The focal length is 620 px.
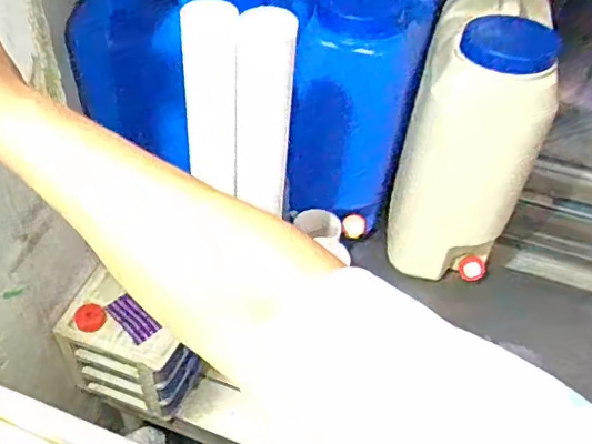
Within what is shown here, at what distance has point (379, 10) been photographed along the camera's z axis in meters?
0.936

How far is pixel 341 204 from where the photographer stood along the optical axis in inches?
41.61

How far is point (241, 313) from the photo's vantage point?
328 millimetres

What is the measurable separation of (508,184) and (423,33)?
280 mm

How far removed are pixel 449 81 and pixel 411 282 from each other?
36.1 centimetres

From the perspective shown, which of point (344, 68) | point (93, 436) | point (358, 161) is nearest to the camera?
point (93, 436)

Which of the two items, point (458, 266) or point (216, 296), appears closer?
point (216, 296)

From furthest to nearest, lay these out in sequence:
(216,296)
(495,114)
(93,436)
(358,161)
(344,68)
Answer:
(358,161), (344,68), (495,114), (93,436), (216,296)

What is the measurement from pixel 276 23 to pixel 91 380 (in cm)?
55.1

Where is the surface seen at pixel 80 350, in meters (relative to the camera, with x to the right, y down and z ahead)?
(-0.296, 0.176, 0.814)

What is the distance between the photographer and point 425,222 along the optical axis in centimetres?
103.4

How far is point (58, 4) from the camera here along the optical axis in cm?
96.5

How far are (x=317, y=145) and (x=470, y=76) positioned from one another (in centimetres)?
26.1

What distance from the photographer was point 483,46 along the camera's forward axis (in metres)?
0.850

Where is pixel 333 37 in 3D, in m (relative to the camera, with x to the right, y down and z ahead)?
(0.049, -0.256, 0.911)

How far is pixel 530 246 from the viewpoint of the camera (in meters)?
1.168

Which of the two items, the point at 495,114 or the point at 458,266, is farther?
the point at 458,266

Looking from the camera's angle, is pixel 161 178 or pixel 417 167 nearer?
pixel 161 178

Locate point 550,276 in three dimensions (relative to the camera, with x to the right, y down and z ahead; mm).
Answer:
(436, 99, 1126)

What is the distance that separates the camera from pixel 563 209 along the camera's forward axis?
123.7cm

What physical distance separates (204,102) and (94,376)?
1.373 ft

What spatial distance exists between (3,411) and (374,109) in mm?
667

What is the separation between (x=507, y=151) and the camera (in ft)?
2.868
